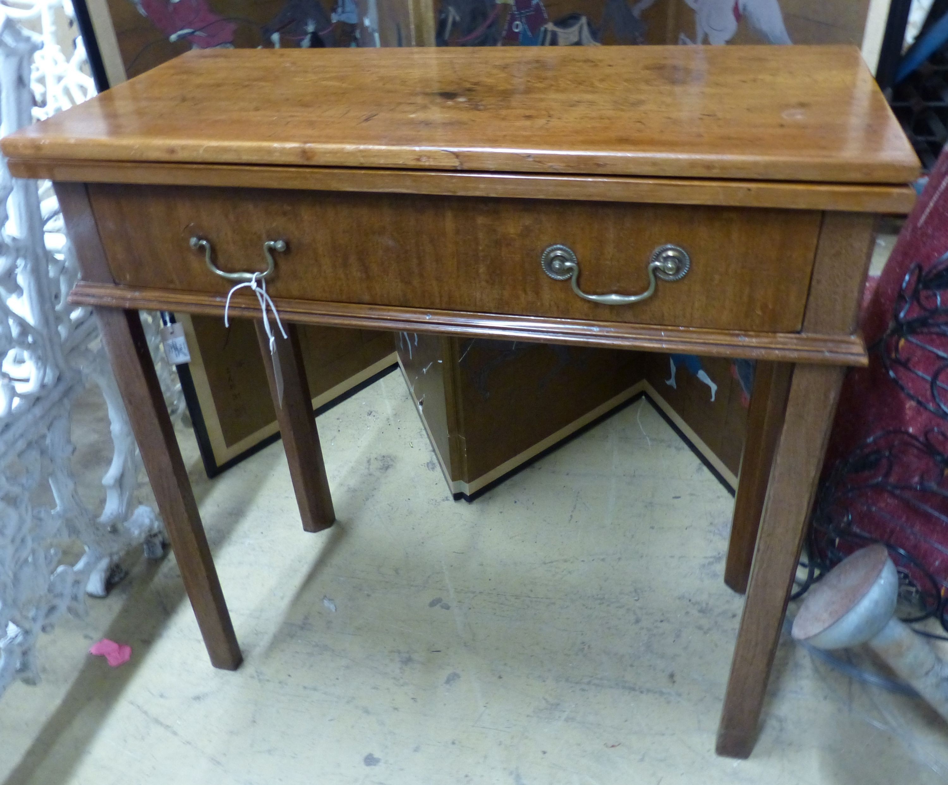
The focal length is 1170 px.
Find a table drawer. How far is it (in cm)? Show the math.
Pixel: (464, 249)
Opposite edges: (100, 232), (806, 272)
Apparent size = √((806 − 100)² + (272 − 232)²) = 707 px
True size ≈ 61.6 cm
Distance = focal length × true size ÷ apparent size = 1170 × 61.6 ÷ 707 = 101.9 cm
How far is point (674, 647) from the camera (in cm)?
144.5
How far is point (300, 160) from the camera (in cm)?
98.8
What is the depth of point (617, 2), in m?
1.454
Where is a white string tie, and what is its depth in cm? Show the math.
Pixel: (272, 339)
Opposite edges: (250, 278), (282, 406)
Apparent size = √((282 − 250)² + (406 − 278)²) = 132 px
True size ≈ 12.2 cm
Distance = focal length × true size ÷ apparent size = 1170 × 12.2 ÷ 132 = 108.1 cm
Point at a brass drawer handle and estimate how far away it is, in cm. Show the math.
Pixel: (657, 266)
Opposite edges: (543, 270), (689, 268)
Apparent size = √((689 − 543)² + (270 − 268)²) = 146 px
True size ≈ 12.4 cm
Distance = focal length × true size ÷ apparent size = 1170 × 12.4 ÷ 146 = 99.4 cm
